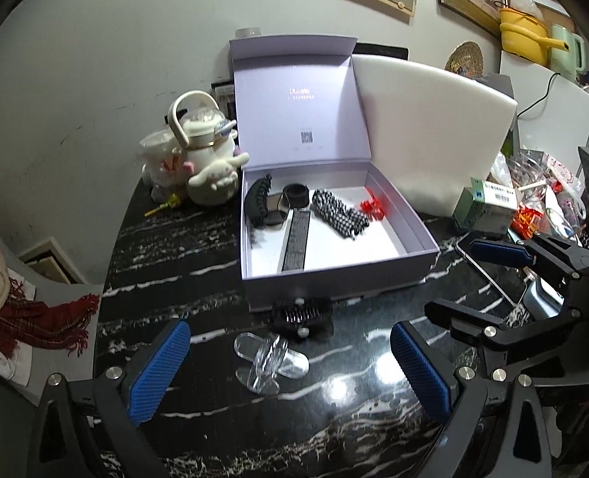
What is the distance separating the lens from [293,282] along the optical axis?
237 mm

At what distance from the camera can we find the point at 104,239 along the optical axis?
626mm

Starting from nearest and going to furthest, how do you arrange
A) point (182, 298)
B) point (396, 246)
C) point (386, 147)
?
1. point (182, 298)
2. point (396, 246)
3. point (386, 147)

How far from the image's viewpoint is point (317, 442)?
15.9 cm

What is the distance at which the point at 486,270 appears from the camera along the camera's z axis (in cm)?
28.4

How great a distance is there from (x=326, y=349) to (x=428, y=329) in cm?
12.2

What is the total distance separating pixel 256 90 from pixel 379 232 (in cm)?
31.4

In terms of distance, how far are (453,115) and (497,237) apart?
23.5 cm

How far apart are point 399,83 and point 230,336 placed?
412mm

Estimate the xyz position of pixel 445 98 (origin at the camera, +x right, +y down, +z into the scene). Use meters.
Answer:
(0.214, -0.201, 0.254)

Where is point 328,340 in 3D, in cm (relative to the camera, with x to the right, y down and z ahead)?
(3.5, 10.5, 23.5)

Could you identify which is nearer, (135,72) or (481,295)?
(481,295)

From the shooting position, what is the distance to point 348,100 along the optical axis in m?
0.380

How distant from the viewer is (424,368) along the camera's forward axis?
0.072 m

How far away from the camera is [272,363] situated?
0.204 metres

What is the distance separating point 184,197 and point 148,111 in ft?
0.946

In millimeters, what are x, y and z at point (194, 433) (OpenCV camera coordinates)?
(-93, 181, 160)

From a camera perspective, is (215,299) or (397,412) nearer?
(397,412)

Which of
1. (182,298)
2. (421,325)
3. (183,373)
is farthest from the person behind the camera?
(182,298)

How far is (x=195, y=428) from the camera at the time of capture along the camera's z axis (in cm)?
16.4

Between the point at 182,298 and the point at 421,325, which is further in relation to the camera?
the point at 182,298

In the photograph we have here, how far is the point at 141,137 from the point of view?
1.613 ft

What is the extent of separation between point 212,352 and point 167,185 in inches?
12.00
